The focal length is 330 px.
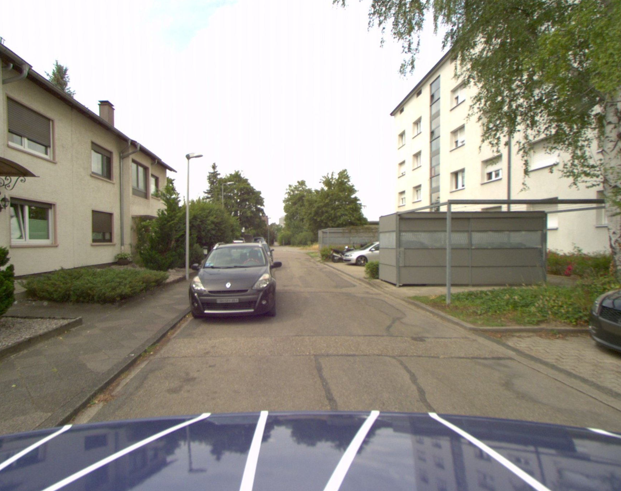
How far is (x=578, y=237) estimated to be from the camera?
47.9 ft

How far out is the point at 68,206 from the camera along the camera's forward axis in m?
10.5

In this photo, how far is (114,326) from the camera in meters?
5.63

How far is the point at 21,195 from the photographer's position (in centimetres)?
837

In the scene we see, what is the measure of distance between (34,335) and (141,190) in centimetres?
1347

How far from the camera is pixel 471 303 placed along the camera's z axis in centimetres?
780

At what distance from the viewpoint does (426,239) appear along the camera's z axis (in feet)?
34.7

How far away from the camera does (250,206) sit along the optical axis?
45524 millimetres

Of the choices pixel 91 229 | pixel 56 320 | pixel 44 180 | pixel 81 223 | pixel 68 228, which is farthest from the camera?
pixel 91 229

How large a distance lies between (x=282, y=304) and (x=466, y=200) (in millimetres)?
17695

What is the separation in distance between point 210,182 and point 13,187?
40.6 m

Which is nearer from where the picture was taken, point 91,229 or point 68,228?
point 68,228

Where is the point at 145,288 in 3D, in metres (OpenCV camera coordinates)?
(-4.18, 1.09, 7.76)

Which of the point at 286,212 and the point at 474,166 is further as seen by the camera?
the point at 286,212

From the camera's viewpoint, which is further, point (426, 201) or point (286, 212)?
point (286, 212)

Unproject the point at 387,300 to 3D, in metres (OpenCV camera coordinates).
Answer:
(2.05, 1.52, 9.39)

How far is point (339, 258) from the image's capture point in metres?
22.3

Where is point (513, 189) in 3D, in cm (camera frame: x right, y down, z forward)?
(997, -278, 1806)

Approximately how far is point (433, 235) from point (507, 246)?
7.29ft

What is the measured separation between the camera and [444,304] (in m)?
8.16

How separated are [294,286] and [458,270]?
203 inches

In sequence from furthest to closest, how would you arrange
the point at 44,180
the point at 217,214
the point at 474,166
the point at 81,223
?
the point at 217,214, the point at 474,166, the point at 81,223, the point at 44,180

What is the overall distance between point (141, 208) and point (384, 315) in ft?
44.4
